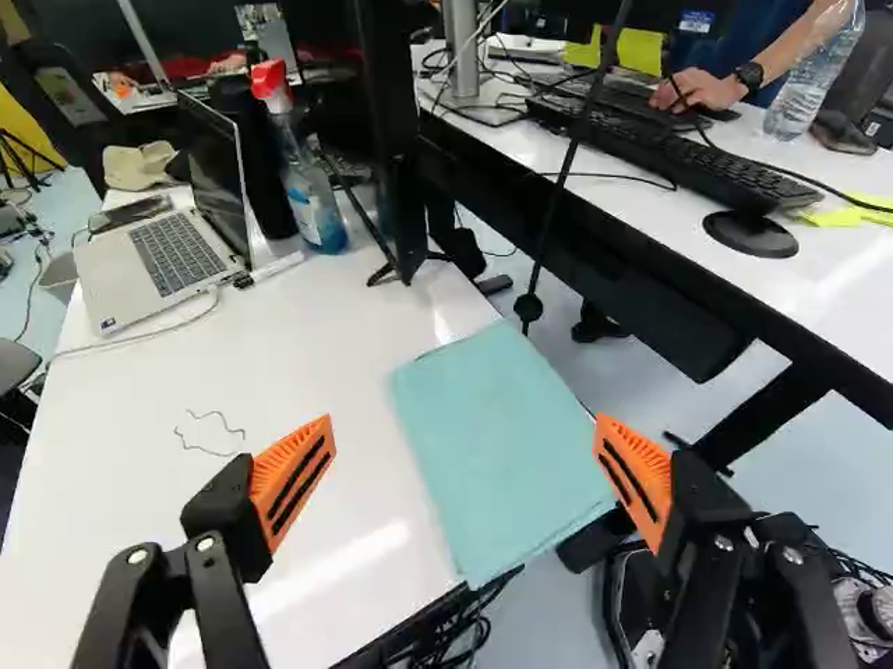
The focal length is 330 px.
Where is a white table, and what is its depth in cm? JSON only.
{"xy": [328, 377], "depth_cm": 42.0}
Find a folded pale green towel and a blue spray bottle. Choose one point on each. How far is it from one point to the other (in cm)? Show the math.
Folded pale green towel: pixel (501, 449), depth ≈ 34.3 cm
Blue spray bottle: pixel (311, 187), depth ≈ 52.5 cm
Gap across the image ≈ 45.3 cm
Depth gap = 52.5 - 34.3 = 18.2 cm
Straight-line distance = sqrt(gap across the image^2 + depth gap^2) = sqrt(45.3^2 + 18.2^2) = 48.8 cm
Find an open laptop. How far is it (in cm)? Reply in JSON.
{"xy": [165, 259], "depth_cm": 56.7}
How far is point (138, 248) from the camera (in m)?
0.588
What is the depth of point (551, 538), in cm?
28.6
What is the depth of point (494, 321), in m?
0.488
